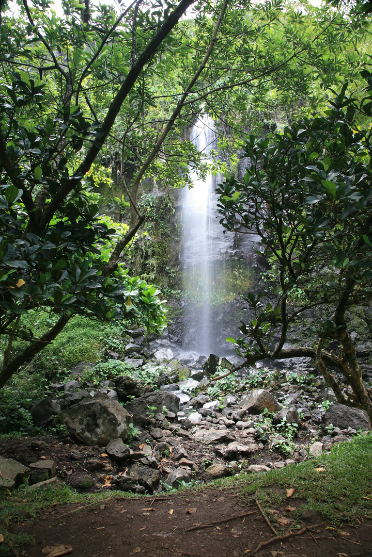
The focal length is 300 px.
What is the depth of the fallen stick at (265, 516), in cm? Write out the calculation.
Opposite edges: (254, 497), (277, 535)
True span ~ 28.5 cm
Span in pixels = sqrt((277 - 254)**2 + (535 - 497)**2) = 44 px
Distance from the camera = focal length * true span / span in pixels = 300 * 28.5 / 44 = 194.3 cm
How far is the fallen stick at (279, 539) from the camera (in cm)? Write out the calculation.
Opposite edges: (253, 551), (307, 528)
True span ~ 33.7 cm
Span in pixels = sqrt((307 - 253)**2 + (551 - 528)**2) = 59 px
Distance from the camera = focal length * true span / span in pixels = 300 * 33.7 / 59 = 171.4 cm
